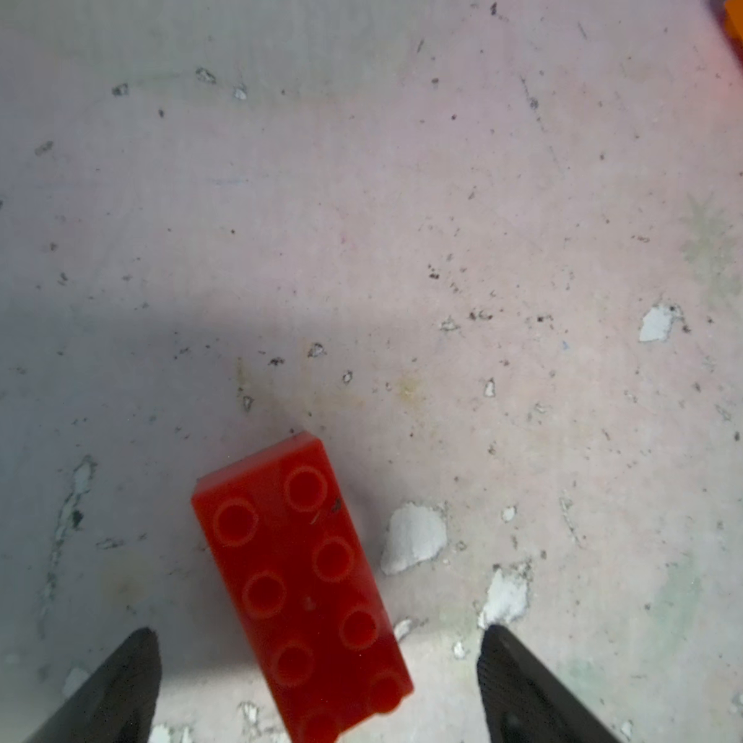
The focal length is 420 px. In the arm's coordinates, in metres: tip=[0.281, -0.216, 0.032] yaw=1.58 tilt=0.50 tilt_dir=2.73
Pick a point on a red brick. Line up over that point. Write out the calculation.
Red brick: pixel (303, 592)
Where the gripper would land: (318, 633)
Offset right in the picture ≈ -0.004 m
Offset up in the picture ≈ 0.010 m
Picture right, in the arm's axes = (cos(yaw), sin(yaw)) = (cos(1.58), sin(1.58)) = (-0.009, 1.000)
Picture up, in the arm's axes = (-sin(yaw), cos(yaw)) = (-1.000, -0.009)
Move = offset right * picture right + offset up * picture up = -0.004 * (-0.009, 1.000) + 0.010 * (-1.000, -0.009) = (-0.010, -0.004) m
New position = tip + move = (0.281, -0.216) + (-0.010, -0.004) = (0.271, -0.220) m
Distance to move = sqrt((-0.010)^2 + (-0.004)^2) = 0.011 m
Lined up already (within 0.02 m)? 0.011 < 0.02, so yes
